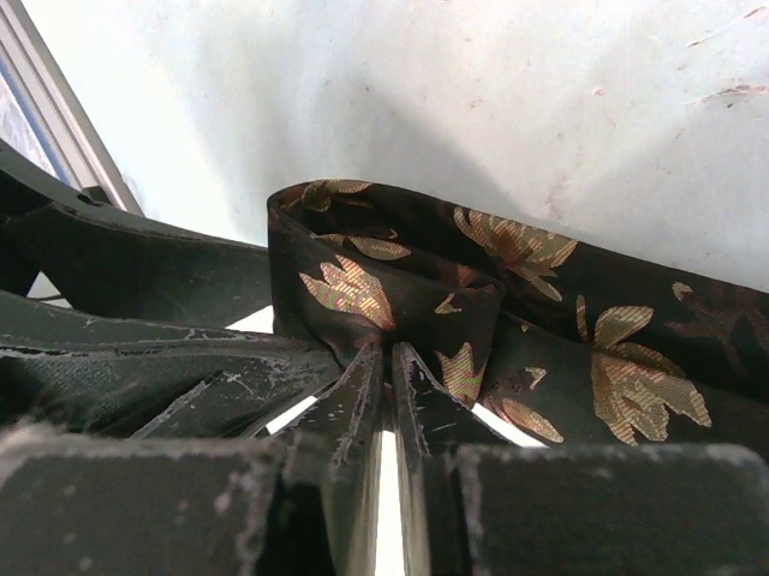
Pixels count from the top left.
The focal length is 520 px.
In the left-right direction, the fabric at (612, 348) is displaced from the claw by 2in right.
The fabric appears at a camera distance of 5in.
